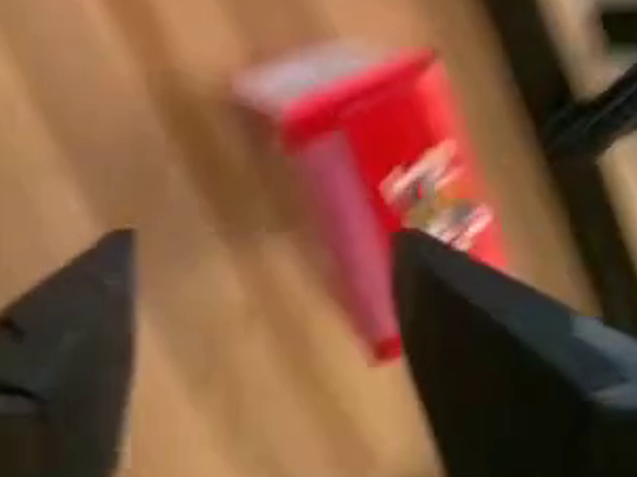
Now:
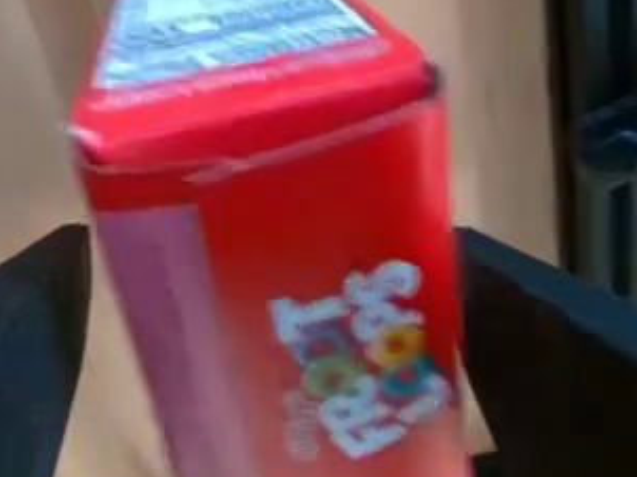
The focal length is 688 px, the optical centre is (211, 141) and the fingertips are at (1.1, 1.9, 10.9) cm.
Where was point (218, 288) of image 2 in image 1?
[359, 169]
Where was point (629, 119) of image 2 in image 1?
[577, 114]
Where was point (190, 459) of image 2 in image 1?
[354, 271]
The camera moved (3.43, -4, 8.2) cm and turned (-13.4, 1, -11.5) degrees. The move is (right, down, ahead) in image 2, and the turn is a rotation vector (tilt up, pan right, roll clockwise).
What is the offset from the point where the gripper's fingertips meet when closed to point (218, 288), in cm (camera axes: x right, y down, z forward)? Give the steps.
Match in image 1: (359, 169)
Lens distortion: small
With the camera's turn undone = (359, 169) rotated by (13.4, -1, 11.5) degrees = (356, 36)
Shift in y = 36 - 288 = -252 px
Pixels from centre = 36 - 141 = -105 px
Depth = (focal length * move down - pixels from centre * move ahead) / shift = (688 * (-4) - (-105) * 8.2) / (-252) = (-2752 - (-861)) / (-252) = -1891 / (-252) = 7.5 cm
Right of the camera = (x - centre x) * depth / focal length = (218 - 211) * 7.5 / 688 = 0.1 cm
Down from the camera = (y - centre y) * depth / focal length = (288 - 141) * 7.5 / 688 = 1.6 cm
From the fingertips = (right, down, depth) - fingertips = (0.1, 1.6, 7.5) - (1.1, 1.9, 10.9) = (-1.0, -0.3, -3.4) cm
If I closed now, would that point be between the fingertips? maybe
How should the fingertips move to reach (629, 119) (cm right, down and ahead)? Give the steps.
Match in image 1: (577, 114)
Lens distortion: small
With the camera's turn undone = (577, 114) rotated by (13.4, -1, 11.5) degrees = (585, 26)
Shift in y = 26 - 119 = -93 px
Pixels from centre = 26 - 141 = -115 px
Depth = (focal length * move down - pixels from centre * move ahead) / shift = (688 * (-4) - (-115) * 8.2) / (-93) = (-2752 - (-943)) / (-93) = -1809 / (-93) = 19.5 cm
Right of the camera ≈ 12.0 cm
Down from the camera ≈ -0.6 cm
From the fingertips = (right, down, depth) - fingertips = (12.0, -0.6, 19.5) - (1.1, 1.9, 10.9) = (10.9, -2.5, 8.6) cm
If I closed now, would that point be between the fingertips? no
